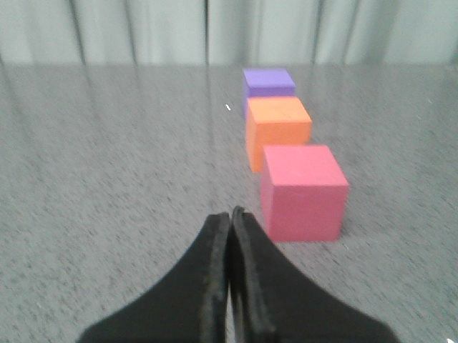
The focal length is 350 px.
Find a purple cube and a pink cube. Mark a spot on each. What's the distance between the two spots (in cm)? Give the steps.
Purple cube: at (261, 82), depth ≈ 45.9 cm
Pink cube: at (304, 184), depth ≈ 27.3 cm
Offset in the image plane ≈ 11.9 cm
Depth offset = 45.9 − 27.3 = 18.6 cm
Distance = √(offset in the image plane² + depth offset²) = √(11.9² + 18.6²) = 22.1 cm
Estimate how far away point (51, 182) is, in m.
0.371
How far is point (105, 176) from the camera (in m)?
0.379
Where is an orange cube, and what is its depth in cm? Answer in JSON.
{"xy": [279, 121], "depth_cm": 36.0}
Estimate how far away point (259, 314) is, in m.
0.064
